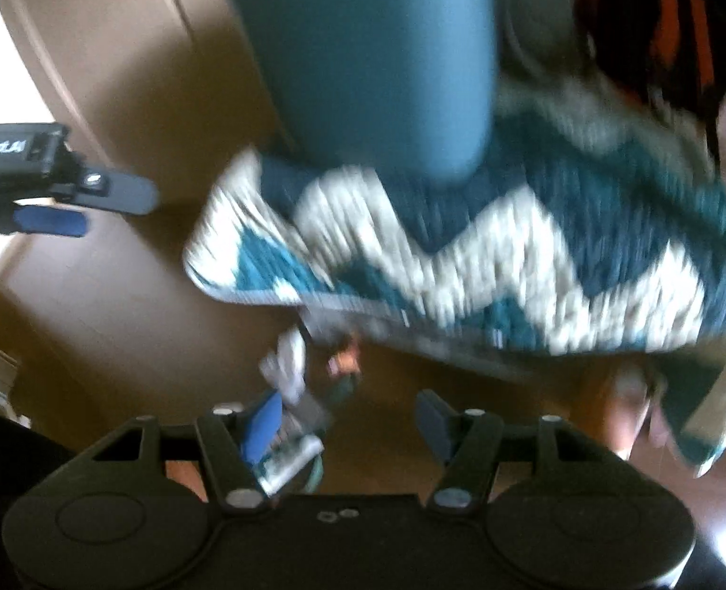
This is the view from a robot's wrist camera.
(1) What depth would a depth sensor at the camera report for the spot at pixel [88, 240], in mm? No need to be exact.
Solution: From the lens, the spot at pixel [88, 240] is about 1057 mm away.
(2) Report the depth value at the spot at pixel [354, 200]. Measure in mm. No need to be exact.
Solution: The spot at pixel [354, 200] sits 295 mm from the camera.
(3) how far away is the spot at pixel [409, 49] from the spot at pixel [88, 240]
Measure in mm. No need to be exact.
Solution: The distance separating the spot at pixel [88, 240] and the spot at pixel [409, 49] is roughly 1406 mm.
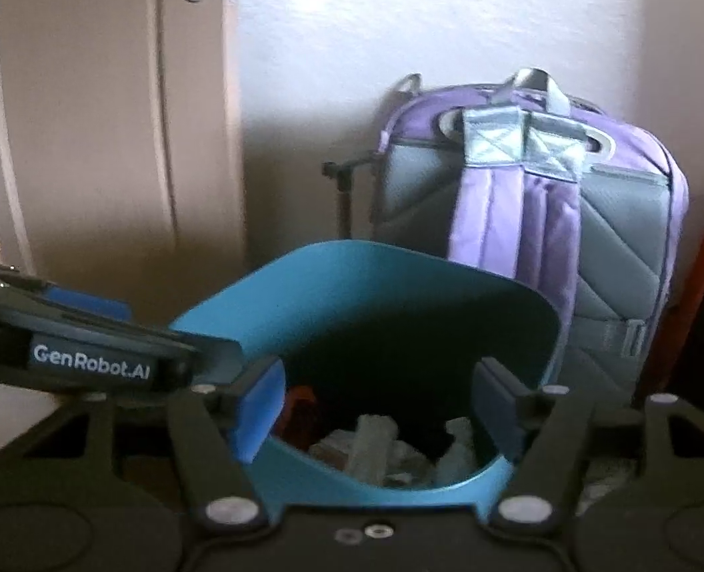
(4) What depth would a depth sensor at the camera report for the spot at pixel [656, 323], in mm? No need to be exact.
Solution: From the lens, the spot at pixel [656, 323] is about 414 mm away.
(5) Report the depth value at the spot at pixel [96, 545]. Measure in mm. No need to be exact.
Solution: The spot at pixel [96, 545] sits 49 mm from the camera.
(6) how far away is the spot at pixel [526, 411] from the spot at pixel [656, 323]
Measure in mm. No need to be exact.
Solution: The distance separating the spot at pixel [656, 323] and the spot at pixel [526, 411] is roughly 410 mm.
